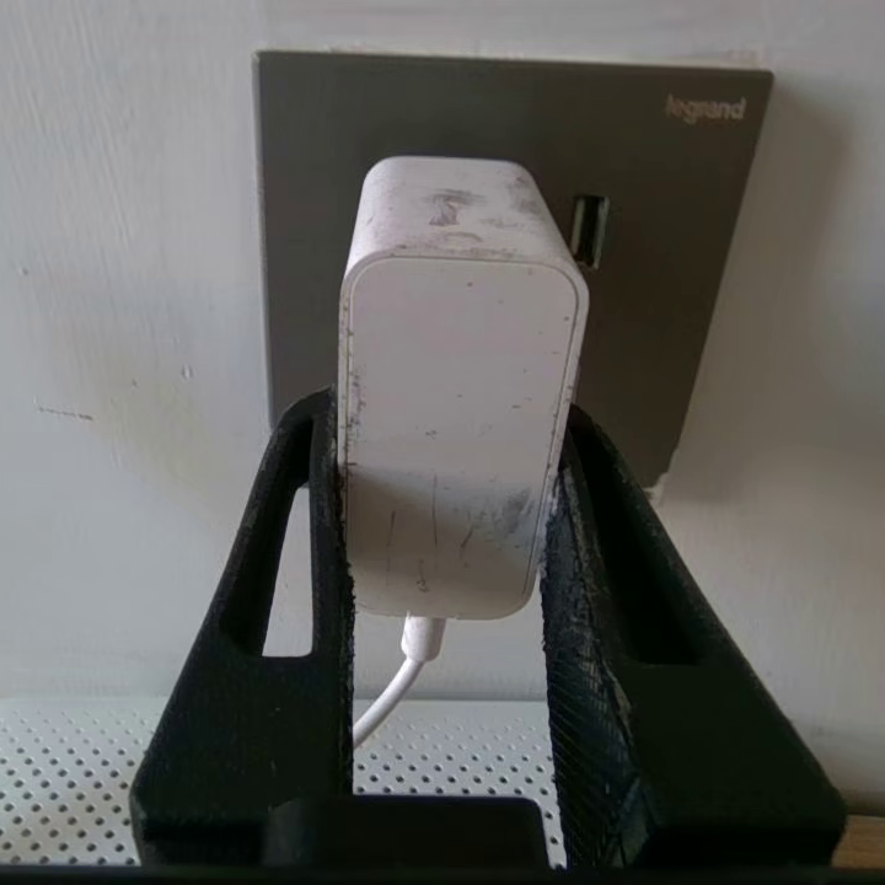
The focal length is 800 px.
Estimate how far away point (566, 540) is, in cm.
10.6
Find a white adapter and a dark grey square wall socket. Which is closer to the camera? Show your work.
White adapter: pixel (461, 299), depth ~ 10.2 cm
Dark grey square wall socket: pixel (631, 137), depth ~ 14.5 cm
Comparison: 10.2 < 14.5
Closer: white adapter
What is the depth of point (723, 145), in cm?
14.5
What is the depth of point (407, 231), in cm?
10.4
